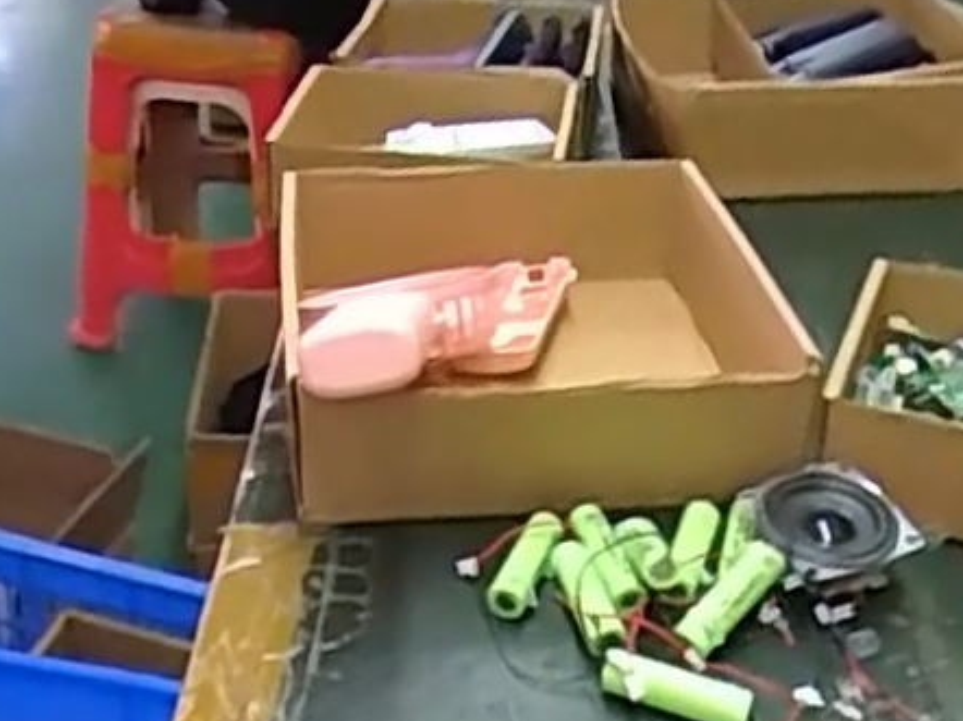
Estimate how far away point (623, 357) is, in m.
0.604
